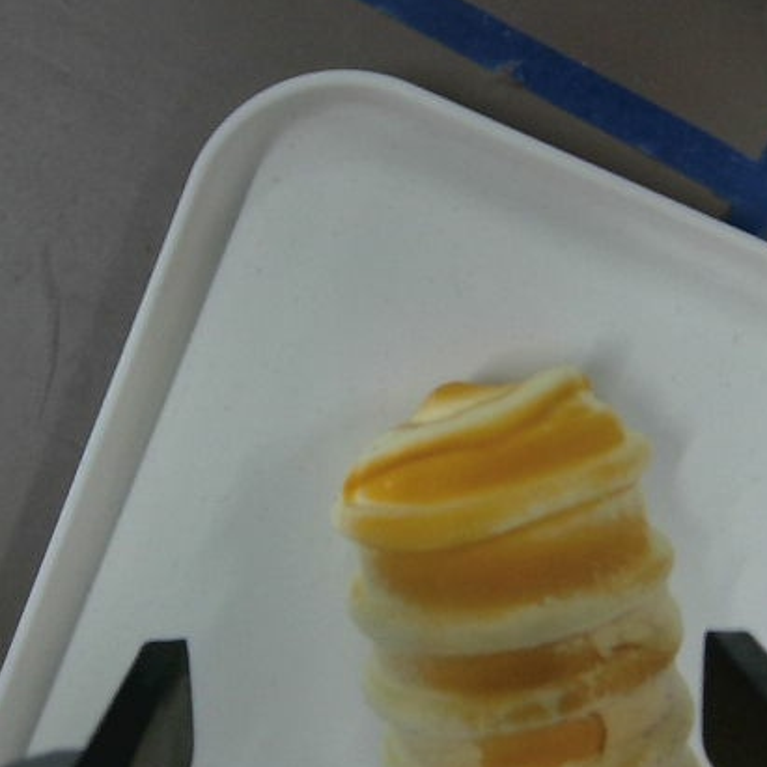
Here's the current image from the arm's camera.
The bread at [514, 532]: lateral and vertical shift needed to align the TCP, in millimetres? A rough figure will do. Don't use digits.
right by fourteen millimetres, up by twenty-two millimetres
